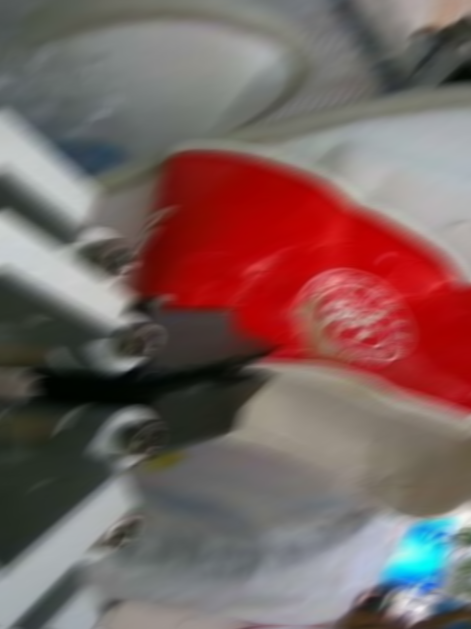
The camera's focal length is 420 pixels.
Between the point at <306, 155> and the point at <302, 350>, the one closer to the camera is the point at <302, 350>.
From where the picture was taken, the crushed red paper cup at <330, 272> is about 16.1 centimetres away.
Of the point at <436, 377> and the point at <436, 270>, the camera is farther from the point at <436, 270>.
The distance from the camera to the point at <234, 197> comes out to 16.6 centimetres.
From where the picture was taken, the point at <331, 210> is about 16.9 centimetres away.
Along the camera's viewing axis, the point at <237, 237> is 15.8 centimetres out.
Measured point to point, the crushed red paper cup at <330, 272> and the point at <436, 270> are 4.0 centimetres apart.
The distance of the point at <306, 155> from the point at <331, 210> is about 3.9 centimetres.
